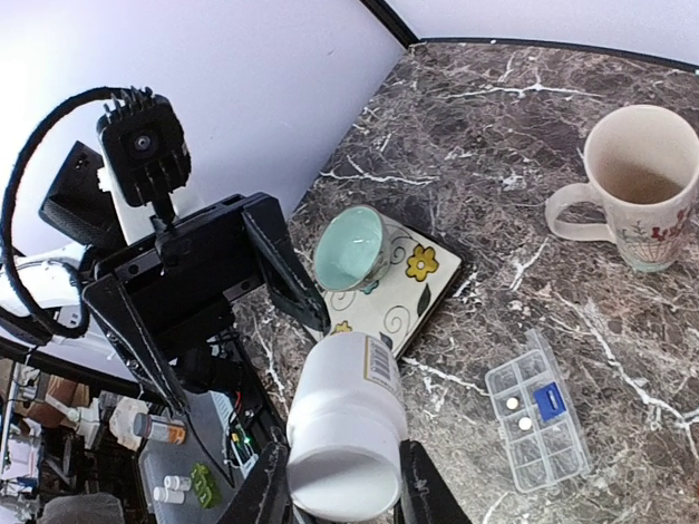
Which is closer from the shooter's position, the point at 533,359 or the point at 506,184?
the point at 533,359

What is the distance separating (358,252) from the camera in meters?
0.51

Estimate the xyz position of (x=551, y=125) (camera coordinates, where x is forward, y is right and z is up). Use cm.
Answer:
(42.4, 26.0, 17.5)

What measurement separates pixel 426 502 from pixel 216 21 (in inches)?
29.19

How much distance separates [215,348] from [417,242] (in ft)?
1.51

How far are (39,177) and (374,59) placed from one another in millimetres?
715

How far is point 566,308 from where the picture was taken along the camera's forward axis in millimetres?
338

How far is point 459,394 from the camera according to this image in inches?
15.02

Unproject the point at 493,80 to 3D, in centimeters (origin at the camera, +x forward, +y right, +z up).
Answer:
(52.1, 22.4, 28.1)

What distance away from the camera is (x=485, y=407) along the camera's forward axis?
35.5cm

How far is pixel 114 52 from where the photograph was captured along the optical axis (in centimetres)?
50.0

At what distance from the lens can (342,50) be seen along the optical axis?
2.342ft

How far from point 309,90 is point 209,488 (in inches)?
30.57

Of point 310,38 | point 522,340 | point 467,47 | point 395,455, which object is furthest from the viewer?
point 310,38

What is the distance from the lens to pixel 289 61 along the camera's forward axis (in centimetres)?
67.0

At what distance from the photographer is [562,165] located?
39.6cm

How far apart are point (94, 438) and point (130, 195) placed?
4.628 feet

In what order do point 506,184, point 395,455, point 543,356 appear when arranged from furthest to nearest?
point 506,184
point 543,356
point 395,455

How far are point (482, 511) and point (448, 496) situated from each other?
0.33 meters

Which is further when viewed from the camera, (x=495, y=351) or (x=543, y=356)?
(x=495, y=351)

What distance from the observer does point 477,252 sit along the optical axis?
43.6 cm

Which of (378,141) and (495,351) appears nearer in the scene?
(495,351)

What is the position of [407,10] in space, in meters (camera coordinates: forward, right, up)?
(0.667, 0.122, 0.518)
